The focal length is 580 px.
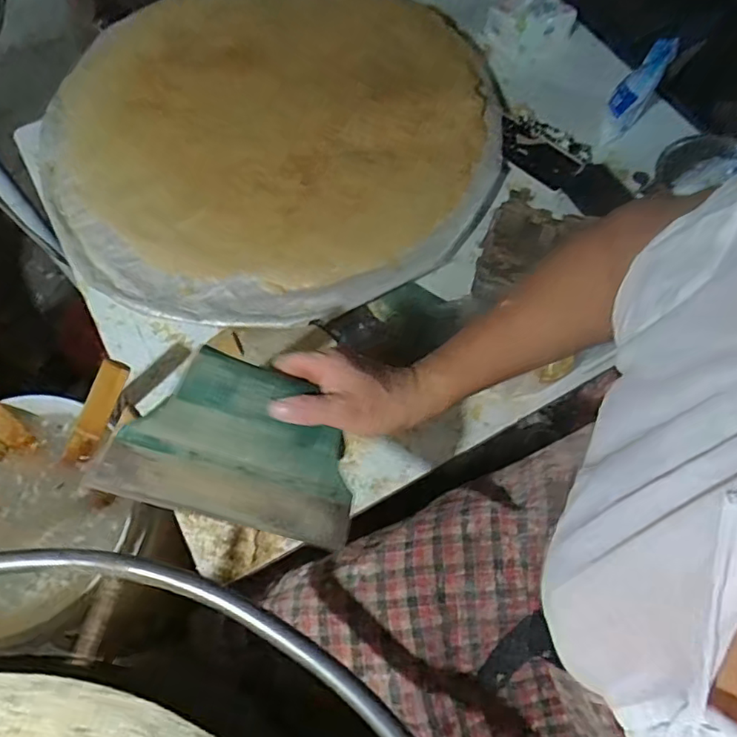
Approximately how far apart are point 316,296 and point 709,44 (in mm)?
948

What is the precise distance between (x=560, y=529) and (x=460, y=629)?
24.8 centimetres

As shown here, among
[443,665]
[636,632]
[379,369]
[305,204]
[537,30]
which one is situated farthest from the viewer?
[537,30]

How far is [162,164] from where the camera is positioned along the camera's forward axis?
33.84 inches

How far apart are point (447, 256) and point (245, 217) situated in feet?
0.943

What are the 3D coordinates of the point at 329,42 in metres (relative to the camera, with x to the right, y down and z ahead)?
(-0.061, -0.511, 0.911)

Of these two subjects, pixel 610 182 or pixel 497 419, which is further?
pixel 610 182

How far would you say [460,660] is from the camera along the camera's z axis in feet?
1.776

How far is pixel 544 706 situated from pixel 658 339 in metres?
0.422

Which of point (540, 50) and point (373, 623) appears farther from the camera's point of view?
point (540, 50)

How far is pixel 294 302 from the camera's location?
76.0 cm

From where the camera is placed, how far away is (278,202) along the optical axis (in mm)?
820

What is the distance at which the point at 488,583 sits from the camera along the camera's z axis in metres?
0.547

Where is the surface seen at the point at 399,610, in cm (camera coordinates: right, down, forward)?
(2.9, 22.5, 53.9)

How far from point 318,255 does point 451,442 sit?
1.034 feet

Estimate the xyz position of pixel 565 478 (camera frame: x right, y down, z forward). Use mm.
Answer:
(191, 107, 563)

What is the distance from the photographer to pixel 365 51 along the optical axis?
3.026 feet

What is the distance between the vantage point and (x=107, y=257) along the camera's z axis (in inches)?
30.56

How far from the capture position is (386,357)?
76.1 cm

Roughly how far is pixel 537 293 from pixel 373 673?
1.203ft

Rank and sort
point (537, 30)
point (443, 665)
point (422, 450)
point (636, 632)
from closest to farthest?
point (636, 632) → point (443, 665) → point (422, 450) → point (537, 30)

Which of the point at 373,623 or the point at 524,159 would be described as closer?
the point at 373,623

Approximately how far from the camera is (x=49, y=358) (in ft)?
5.421
